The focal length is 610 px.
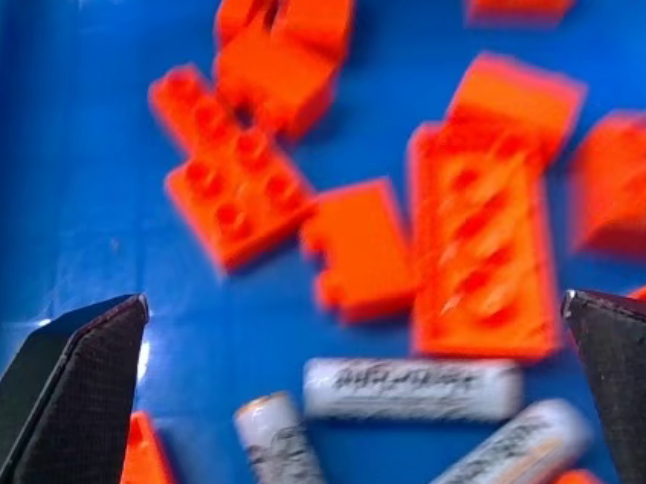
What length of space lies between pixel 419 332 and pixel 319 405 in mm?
31

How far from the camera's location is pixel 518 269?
0.525ft

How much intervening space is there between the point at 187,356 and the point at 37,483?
0.317ft

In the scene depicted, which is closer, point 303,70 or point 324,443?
point 324,443

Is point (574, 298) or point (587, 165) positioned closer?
point (574, 298)

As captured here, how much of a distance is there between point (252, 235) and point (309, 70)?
2.29 inches

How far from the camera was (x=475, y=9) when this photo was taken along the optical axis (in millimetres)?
212

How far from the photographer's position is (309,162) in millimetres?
185

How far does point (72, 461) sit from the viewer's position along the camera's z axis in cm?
6.6

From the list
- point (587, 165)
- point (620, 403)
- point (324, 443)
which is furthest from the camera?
point (587, 165)

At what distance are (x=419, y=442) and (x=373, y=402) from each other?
0.051 feet

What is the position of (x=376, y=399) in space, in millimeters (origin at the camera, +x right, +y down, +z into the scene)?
(12, 37, 143)

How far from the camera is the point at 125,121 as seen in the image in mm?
187

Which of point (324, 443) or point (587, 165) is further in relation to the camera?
point (587, 165)

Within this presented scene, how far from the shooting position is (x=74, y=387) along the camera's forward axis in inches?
2.70

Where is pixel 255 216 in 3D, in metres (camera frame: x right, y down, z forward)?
(-0.019, -0.007, 0.167)

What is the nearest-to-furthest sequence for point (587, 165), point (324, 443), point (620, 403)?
point (620, 403) → point (324, 443) → point (587, 165)

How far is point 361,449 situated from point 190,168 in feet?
0.294

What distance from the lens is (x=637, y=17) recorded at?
0.211 metres

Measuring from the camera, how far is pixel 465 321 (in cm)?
15.4

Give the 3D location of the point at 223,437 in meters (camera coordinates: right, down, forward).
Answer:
(-0.025, 0.048, 0.145)

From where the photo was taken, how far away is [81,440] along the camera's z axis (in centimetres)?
6.9

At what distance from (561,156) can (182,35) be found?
0.418 feet
